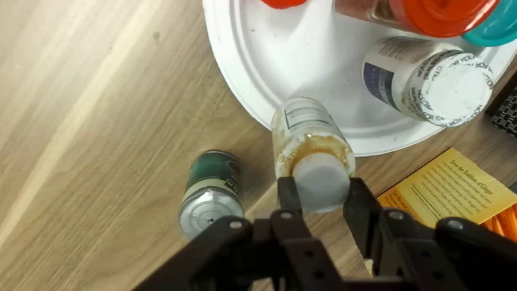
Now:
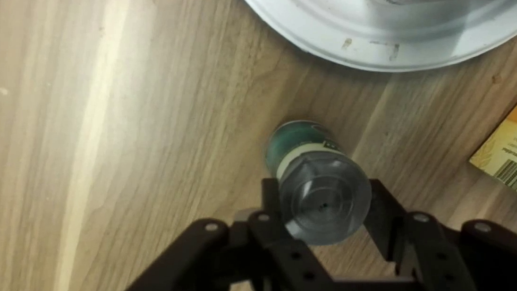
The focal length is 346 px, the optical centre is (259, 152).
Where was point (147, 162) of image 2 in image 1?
[113, 150]
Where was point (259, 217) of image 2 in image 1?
on the gripper
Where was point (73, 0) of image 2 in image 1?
[96, 22]
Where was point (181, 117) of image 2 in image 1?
[150, 127]
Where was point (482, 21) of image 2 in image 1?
[369, 136]
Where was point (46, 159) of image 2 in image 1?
[34, 125]
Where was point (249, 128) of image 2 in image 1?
[198, 150]
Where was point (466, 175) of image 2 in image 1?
[340, 228]
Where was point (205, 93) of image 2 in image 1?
[174, 117]
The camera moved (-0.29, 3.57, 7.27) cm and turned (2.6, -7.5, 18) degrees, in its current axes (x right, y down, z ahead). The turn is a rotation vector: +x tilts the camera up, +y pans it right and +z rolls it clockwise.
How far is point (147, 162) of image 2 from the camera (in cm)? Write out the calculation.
Match in image 1: (113, 150)
Lens distortion: small
Corrected for the turn = (113, 150) rotated by (-2.6, 7.5, -18) degrees = (171, 202)
Parallax in y = 202 - 162 = 40 px
Pixels from centre = 202 - 152 = 50 px
Depth = (focal length * move down - pixels from centre * move ahead) / parallax = (346 * 3.57 - 50 * 7.27) / 40 = (1235.22 - 363.5) / 40 = 871.72 / 40 = 21.8 cm
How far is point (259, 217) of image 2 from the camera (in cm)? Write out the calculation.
Match in image 1: it moves with the camera, so can't triangulate
Depth by eye ≈ 12.6 cm
